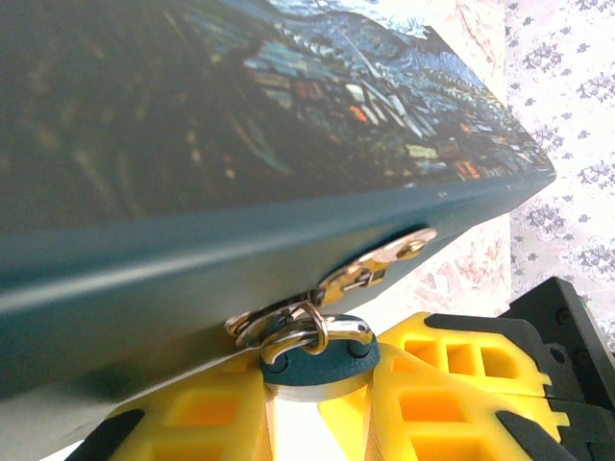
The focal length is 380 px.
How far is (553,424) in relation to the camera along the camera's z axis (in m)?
0.103

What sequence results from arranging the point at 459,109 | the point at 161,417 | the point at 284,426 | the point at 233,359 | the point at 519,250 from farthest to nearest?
the point at 519,250
the point at 284,426
the point at 459,109
the point at 233,359
the point at 161,417

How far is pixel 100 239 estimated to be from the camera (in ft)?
0.124

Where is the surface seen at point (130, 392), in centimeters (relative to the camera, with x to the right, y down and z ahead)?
(-3.6, 3.2, 7.3)

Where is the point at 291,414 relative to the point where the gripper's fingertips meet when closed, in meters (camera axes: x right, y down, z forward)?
(-0.013, 0.071, 0.124)

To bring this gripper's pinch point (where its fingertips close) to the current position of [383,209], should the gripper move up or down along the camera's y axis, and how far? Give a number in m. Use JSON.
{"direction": "up", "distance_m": 0.039}

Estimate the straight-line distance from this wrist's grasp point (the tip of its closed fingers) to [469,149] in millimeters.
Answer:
67

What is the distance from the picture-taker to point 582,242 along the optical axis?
0.529 meters

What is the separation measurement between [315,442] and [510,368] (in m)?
0.157

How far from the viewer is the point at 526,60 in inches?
21.80

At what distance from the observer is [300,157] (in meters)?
0.059

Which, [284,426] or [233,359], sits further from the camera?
[284,426]

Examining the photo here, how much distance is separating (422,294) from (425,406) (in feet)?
0.900

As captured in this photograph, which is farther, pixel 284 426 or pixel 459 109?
pixel 284 426

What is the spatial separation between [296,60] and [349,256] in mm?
39

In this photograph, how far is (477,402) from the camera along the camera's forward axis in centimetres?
6.5

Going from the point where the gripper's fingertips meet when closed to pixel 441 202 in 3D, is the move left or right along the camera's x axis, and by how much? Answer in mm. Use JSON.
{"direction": "right", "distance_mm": 24}

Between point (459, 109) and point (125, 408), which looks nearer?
point (125, 408)

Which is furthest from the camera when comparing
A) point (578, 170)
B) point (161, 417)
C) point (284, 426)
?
point (578, 170)

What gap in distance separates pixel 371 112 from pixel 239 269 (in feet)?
0.151

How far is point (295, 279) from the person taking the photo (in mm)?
63

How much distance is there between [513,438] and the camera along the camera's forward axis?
0.180ft

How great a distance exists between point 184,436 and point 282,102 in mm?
56

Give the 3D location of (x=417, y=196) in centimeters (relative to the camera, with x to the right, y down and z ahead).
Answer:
(1.9, -0.6, 7.0)

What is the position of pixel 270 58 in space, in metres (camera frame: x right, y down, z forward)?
(-0.008, -0.031, 0.068)

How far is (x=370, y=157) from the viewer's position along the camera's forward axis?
0.224ft
